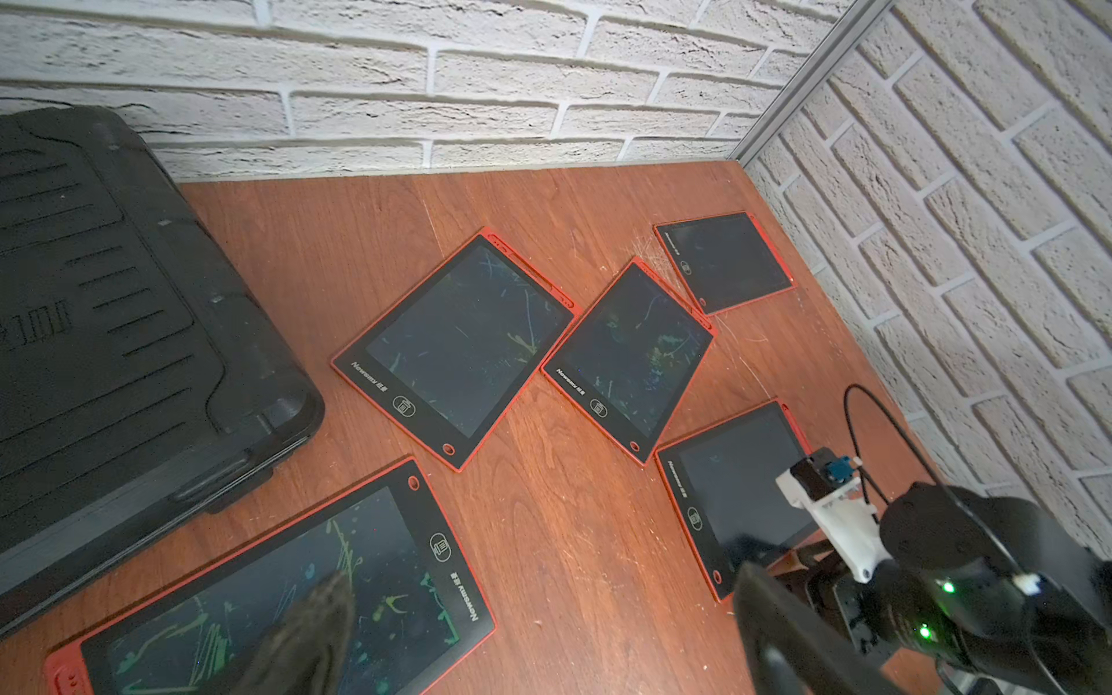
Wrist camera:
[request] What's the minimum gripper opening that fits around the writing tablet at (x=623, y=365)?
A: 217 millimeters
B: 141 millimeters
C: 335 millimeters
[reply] B
